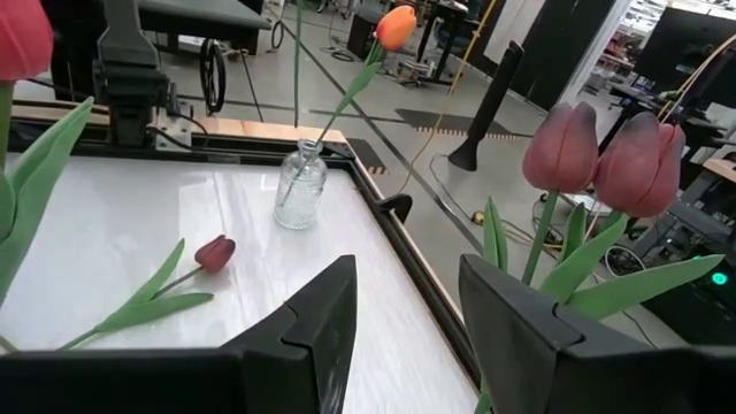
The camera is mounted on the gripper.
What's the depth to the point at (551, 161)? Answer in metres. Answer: 0.174m
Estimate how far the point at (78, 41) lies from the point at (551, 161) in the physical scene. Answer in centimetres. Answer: 92.8cm
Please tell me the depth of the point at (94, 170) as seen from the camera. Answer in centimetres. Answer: 52.6cm
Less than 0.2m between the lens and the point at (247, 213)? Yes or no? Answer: no
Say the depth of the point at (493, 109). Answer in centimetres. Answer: 301.0cm
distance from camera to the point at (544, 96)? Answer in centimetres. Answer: 540.2cm
